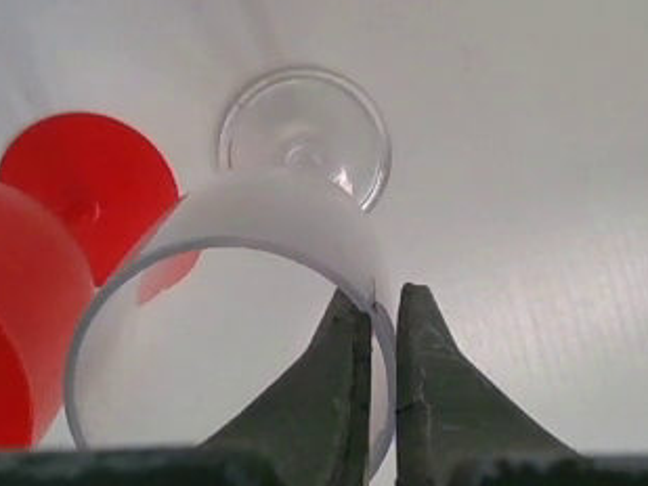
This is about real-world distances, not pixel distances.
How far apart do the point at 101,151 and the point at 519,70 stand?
172 mm

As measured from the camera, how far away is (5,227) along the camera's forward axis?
20.9cm

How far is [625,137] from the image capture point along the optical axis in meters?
0.328

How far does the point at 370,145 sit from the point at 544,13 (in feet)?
0.287

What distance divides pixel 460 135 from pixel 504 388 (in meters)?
0.119

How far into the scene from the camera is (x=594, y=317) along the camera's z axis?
35.4 cm

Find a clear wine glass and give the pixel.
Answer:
(225, 294)

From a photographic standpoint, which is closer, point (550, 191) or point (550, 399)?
point (550, 191)

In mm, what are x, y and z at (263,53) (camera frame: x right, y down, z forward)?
(-24, -76, 325)

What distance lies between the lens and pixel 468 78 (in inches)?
12.75

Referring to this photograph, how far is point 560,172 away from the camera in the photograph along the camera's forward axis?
0.334 meters

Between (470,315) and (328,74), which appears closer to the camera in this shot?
(328,74)

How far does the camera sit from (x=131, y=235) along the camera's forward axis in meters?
0.350

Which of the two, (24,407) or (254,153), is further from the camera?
(254,153)

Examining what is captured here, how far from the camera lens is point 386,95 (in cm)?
32.8

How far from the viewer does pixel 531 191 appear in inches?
13.29

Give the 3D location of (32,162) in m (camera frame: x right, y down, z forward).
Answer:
(-0.118, -0.033, 0.342)

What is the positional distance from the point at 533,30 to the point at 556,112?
3.5cm
